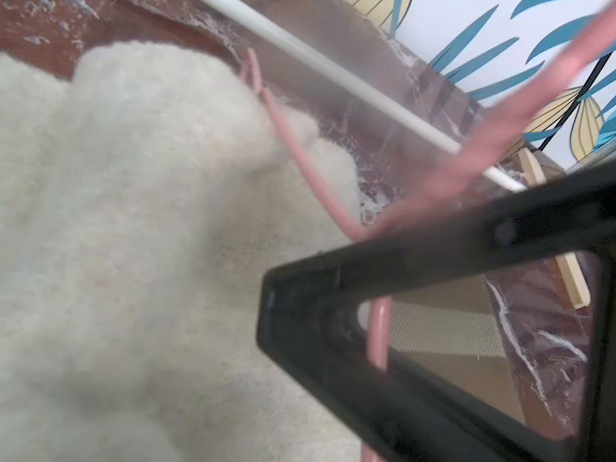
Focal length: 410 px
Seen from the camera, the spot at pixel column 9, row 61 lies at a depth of 7 in.
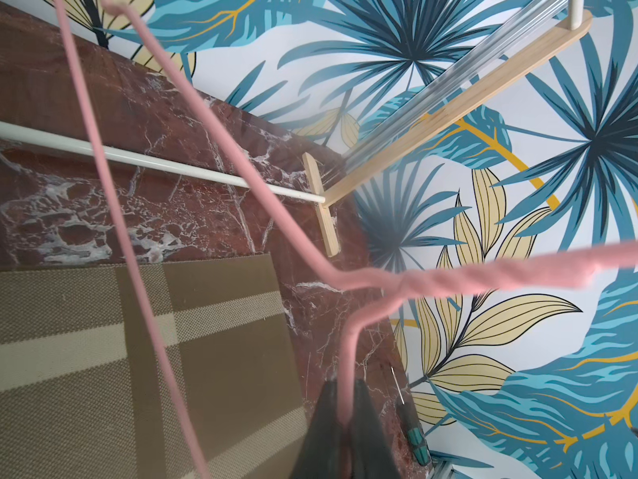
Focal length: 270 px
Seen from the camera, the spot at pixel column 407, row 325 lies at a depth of 26 in.
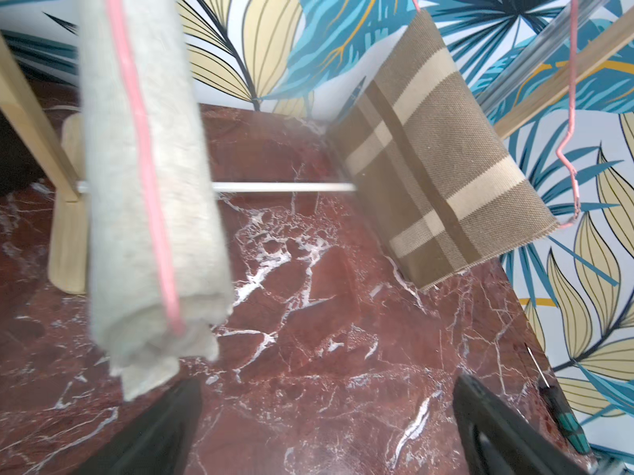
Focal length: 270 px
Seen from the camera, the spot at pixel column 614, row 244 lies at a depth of 19 in.
